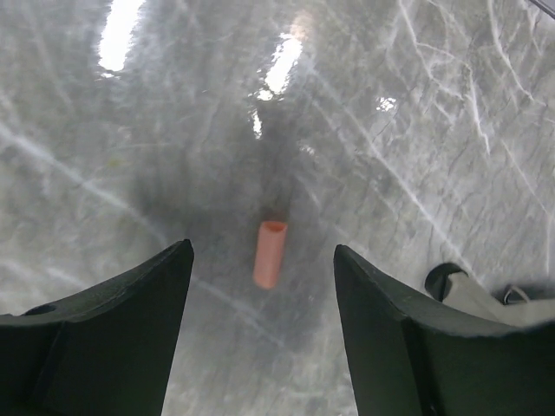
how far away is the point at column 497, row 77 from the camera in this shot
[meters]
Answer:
0.154 m
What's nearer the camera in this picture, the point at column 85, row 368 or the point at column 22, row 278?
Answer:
the point at column 85, row 368
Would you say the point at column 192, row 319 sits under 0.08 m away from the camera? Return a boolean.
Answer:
false
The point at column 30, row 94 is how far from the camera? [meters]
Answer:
0.124 m
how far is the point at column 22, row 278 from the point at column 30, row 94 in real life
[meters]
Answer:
0.081 m
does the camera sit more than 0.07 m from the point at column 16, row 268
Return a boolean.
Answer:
true
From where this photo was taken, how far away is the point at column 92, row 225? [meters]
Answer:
0.146 m
